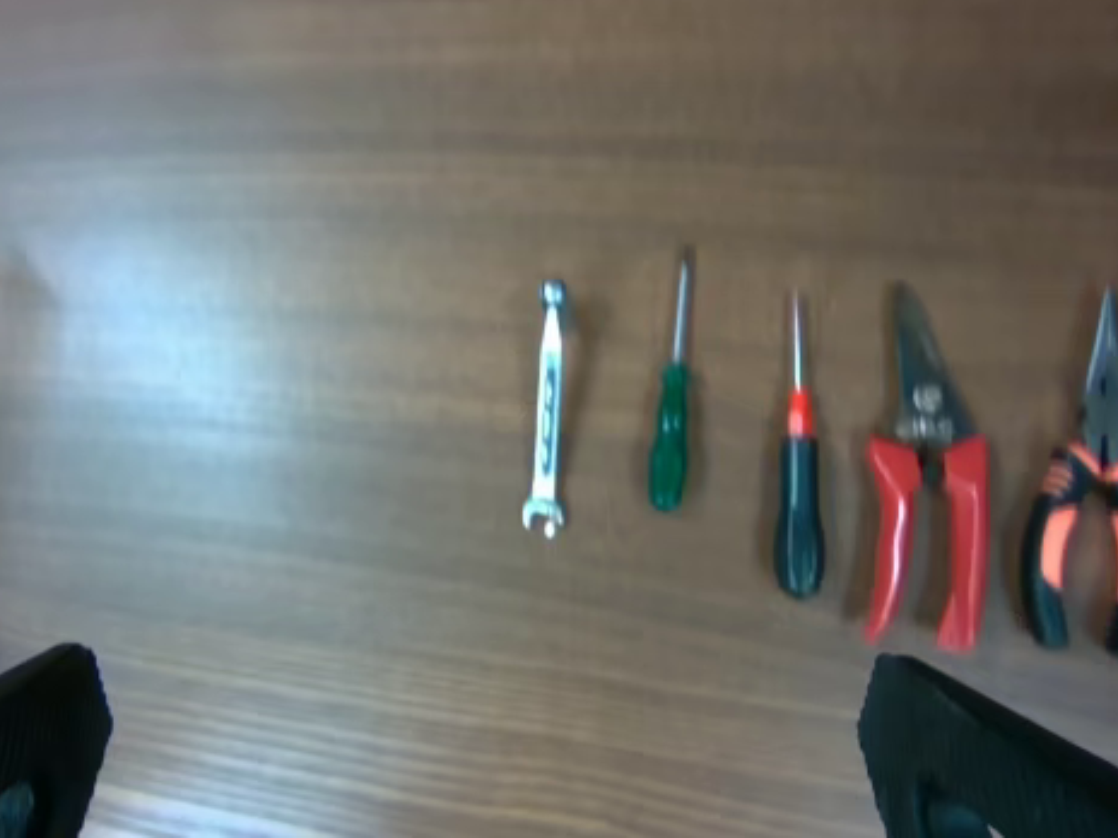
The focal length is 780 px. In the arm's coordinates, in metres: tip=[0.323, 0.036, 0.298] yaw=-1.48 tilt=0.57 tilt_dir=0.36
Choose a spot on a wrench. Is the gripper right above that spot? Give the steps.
Wrench: at (540, 509)
Going straight down, the gripper lands at: (587, 541)
Offset right in the image ≈ -0.023 m
Offset up in the image ≈ 0.016 m
Image right, in the arm's axes = (cos(yaw), sin(yaw)) = (cos(-1.48), sin(-1.48)) = (0.091, -0.996)
Image up, in the arm's axes = (-sin(yaw), cos(yaw)) = (0.996, 0.091)
Move = offset right × image right + offset up × image up = -0.023 × (0.091, -0.996) + 0.016 × (0.996, 0.091) = (0.014, 0.024) m
New position = tip + move = (0.323, 0.036) + (0.014, 0.024) = (0.337, 0.060) m
Length of the move = √(0.014² + 0.024²) = 0.028 m
Lined up (within 0.02 m)? 0.028 ≥ 0.02, so no
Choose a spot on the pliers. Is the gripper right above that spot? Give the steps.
Pliers: at (936, 451)
Going straight down, the gripper lands at: (587, 541)
Offset right in the image ≈ 0.164 m
Offset up in the image ≈ 0.044 m
Image right, in the arm's axes = (cos(yaw), sin(yaw)) = (cos(-1.48), sin(-1.48)) = (0.091, -0.996)
Image up, in the arm's axes = (-sin(yaw), cos(yaw)) = (0.996, 0.091)
Move = offset right × image right + offset up × image up = 0.164 × (0.091, -0.996) + 0.044 × (0.996, 0.091) = (0.059, -0.159) m
New position = tip + move = (0.323, 0.036) + (0.059, -0.159) = (0.382, -0.123) m
Length of the move = √(0.059² + (-0.159)²) = 0.170 m
Lined up (within 0.02 m)? 0.170 ≥ 0.02, so no
